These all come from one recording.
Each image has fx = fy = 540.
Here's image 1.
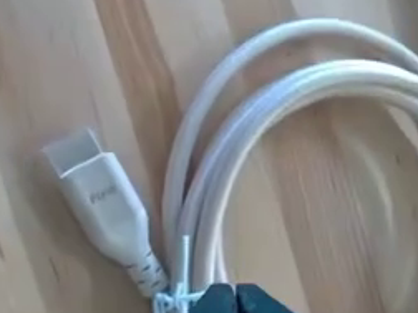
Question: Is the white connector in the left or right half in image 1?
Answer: left

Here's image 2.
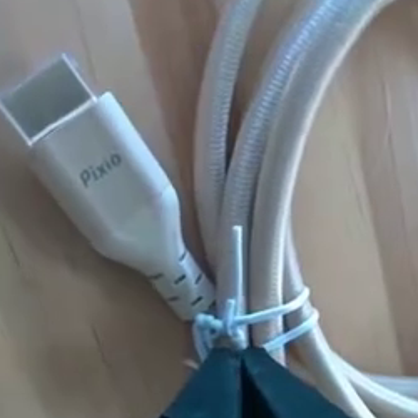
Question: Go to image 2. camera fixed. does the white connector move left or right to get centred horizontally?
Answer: right

